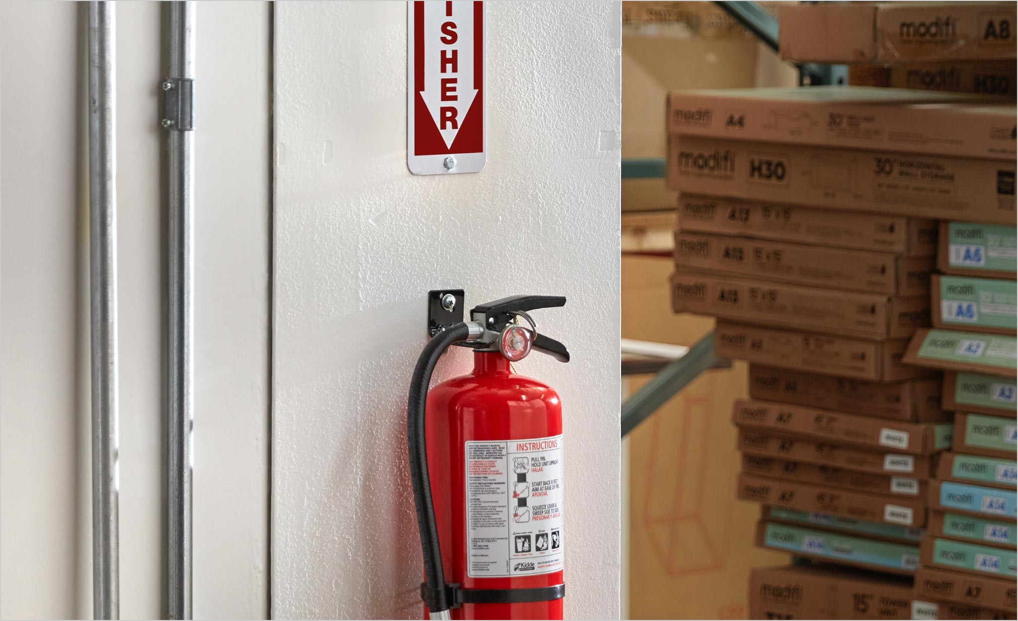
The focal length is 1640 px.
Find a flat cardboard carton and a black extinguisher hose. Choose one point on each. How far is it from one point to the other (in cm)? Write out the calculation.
Flat cardboard carton: pixel (808, 225), depth ≈ 264.6 cm
Black extinguisher hose: pixel (420, 465), depth ≈ 154.0 cm
Difference across the image ≈ 63.4 cm
Depth difference = 264.6 − 154.0 = 110.6 cm
Total distance = √(difference across the image² + depth difference²) = √(63.4² + 110.6²) = 127.5 cm
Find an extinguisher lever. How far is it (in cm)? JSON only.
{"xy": [515, 305], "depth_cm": 159.2}
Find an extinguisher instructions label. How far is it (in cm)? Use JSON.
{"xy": [514, 507], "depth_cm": 155.8}
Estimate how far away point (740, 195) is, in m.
2.69
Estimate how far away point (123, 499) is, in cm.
147.4
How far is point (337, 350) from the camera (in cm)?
156.6
